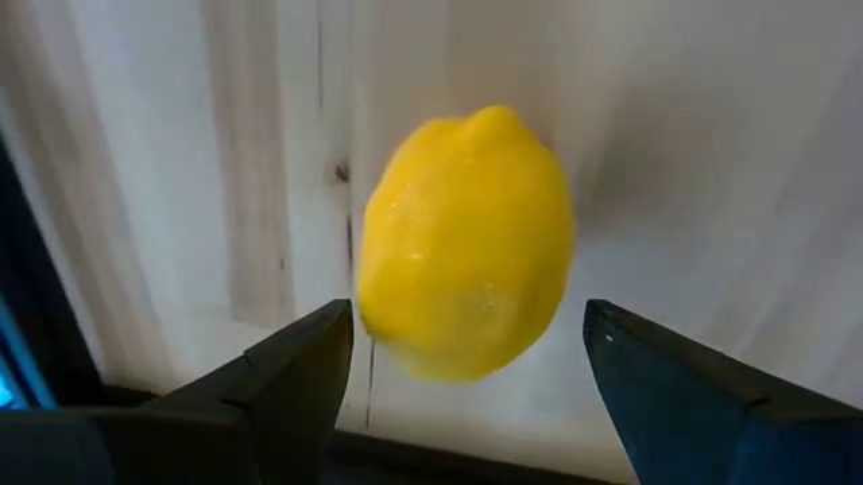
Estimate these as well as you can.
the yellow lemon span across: 0.046m
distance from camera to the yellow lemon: 0.086m
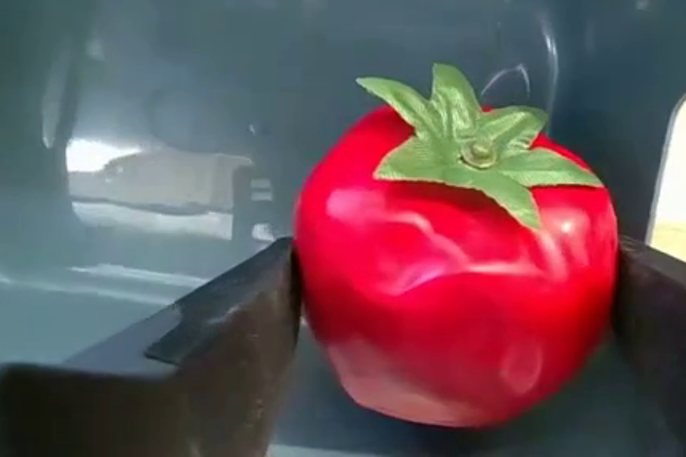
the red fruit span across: 0.063m
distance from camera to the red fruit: 0.087m
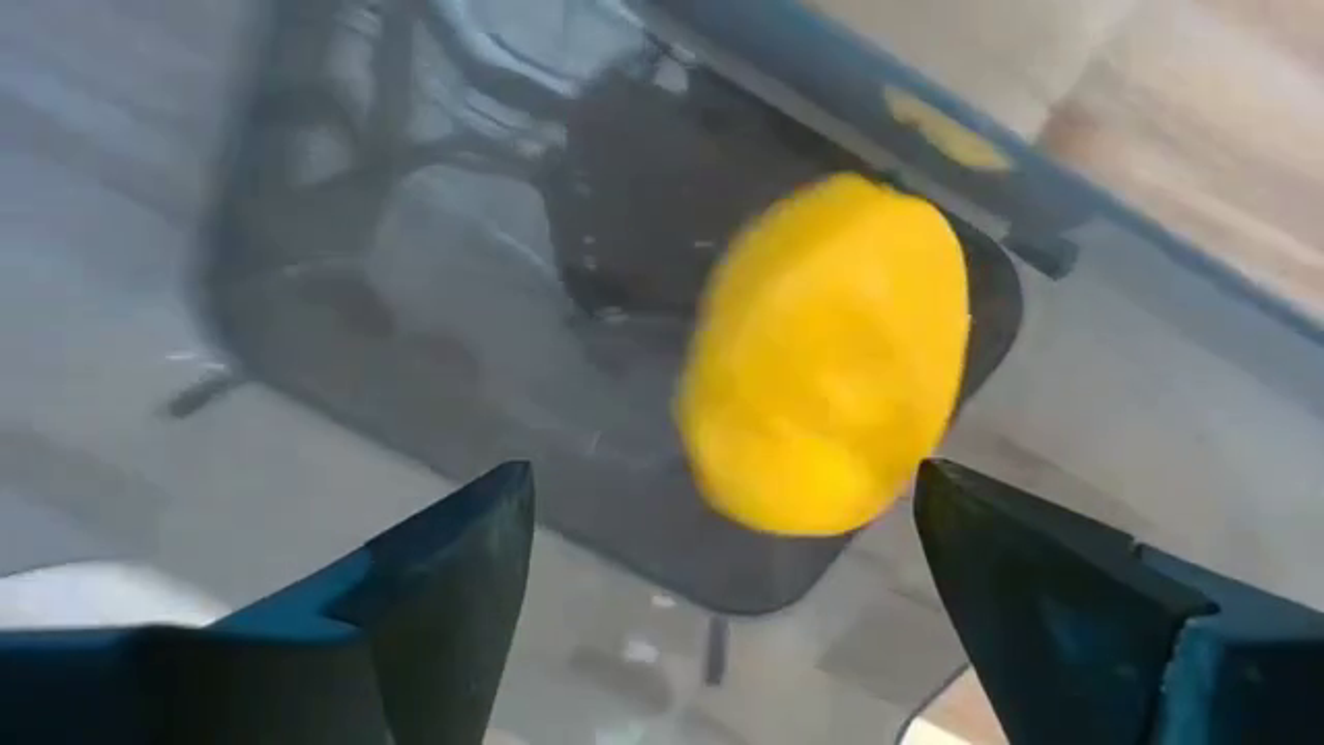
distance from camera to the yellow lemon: 0.106m
